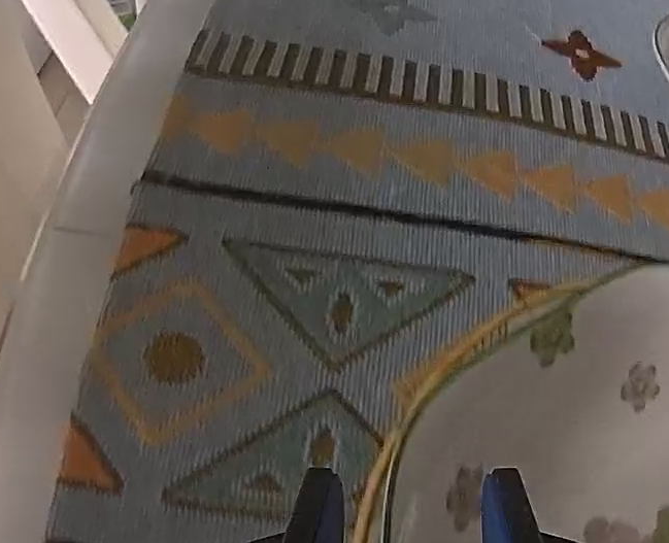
Report the depth value at the surface at (213,475). No need to be exact.
around 173 millimetres

Less than 100 millimetres from the camera: is that where the surface at (128,227) is?
no

I'd like the distance from the camera to the surface at (276,404). No need to be exact.
around 186 millimetres

